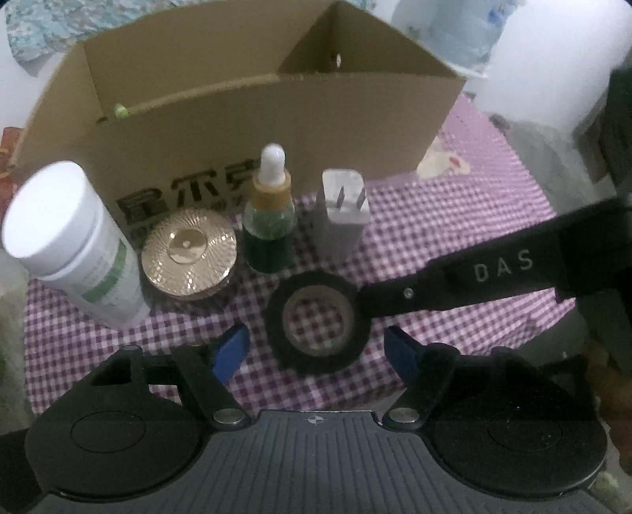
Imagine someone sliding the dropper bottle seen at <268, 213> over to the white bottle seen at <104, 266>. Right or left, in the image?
left

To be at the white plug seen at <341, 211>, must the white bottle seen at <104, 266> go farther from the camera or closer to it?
farther

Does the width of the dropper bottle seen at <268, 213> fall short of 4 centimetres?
yes

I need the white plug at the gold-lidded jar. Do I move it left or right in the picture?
left

